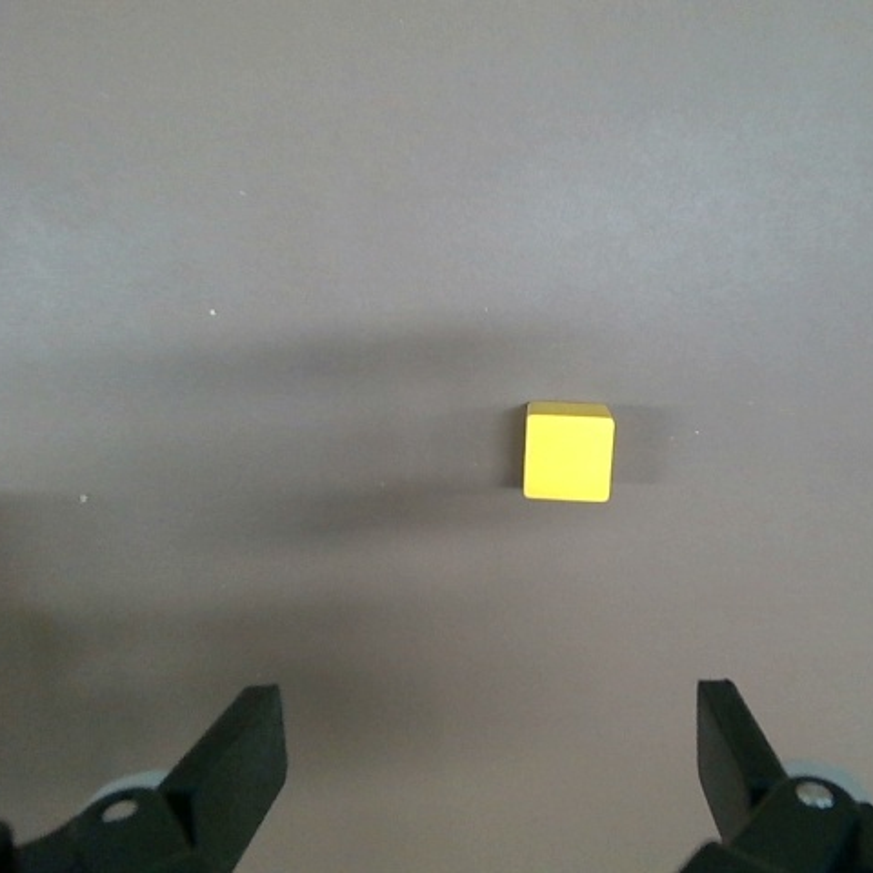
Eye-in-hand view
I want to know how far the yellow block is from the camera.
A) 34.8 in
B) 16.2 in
B
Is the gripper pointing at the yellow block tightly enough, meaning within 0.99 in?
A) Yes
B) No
B
